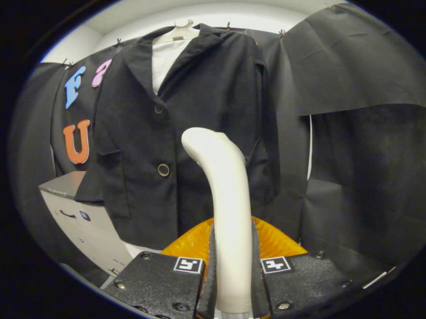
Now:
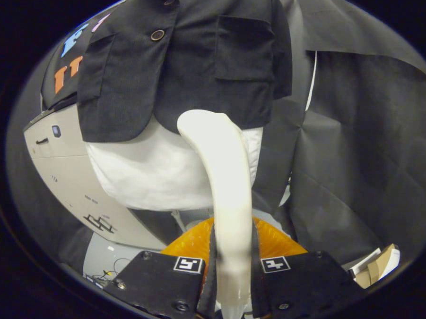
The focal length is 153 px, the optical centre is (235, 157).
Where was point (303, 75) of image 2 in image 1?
[301, 143]
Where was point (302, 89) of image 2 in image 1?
[301, 160]
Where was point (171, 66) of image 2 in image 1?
[185, 204]
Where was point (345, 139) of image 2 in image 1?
[346, 200]
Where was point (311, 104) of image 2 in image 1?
[312, 173]
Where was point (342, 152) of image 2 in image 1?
[344, 211]
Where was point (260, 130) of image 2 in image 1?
hidden
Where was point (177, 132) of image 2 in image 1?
hidden
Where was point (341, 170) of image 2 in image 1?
[346, 226]
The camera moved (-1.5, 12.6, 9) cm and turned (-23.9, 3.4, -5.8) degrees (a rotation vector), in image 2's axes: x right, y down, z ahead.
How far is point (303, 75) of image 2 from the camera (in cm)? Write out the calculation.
Same point in image 1: (301, 143)
Lens distortion: too large to triangulate
Estimated depth ≈ 60.8 cm
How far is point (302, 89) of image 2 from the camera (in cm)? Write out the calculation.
Same point in image 1: (301, 160)
Lens distortion: too large to triangulate
Estimated depth ≈ 65.1 cm
